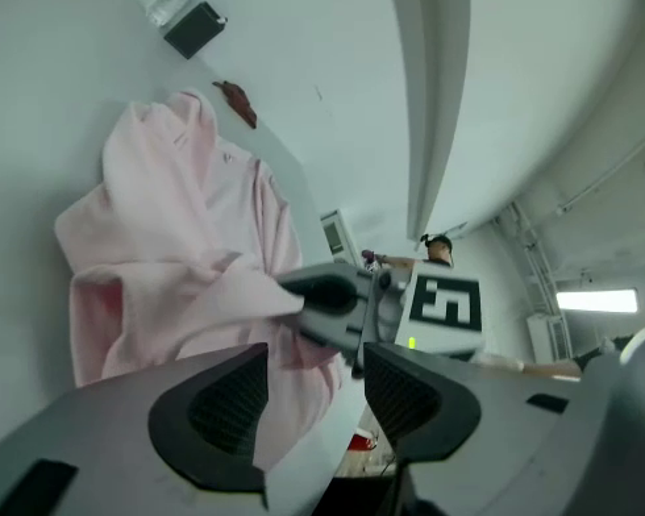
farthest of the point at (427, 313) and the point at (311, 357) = the point at (311, 357)
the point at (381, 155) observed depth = 100.8 cm
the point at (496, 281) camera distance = 284.0 cm
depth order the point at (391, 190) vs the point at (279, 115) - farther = the point at (391, 190)
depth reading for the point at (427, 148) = 102.8 cm
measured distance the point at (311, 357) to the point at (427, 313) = 18.6 cm
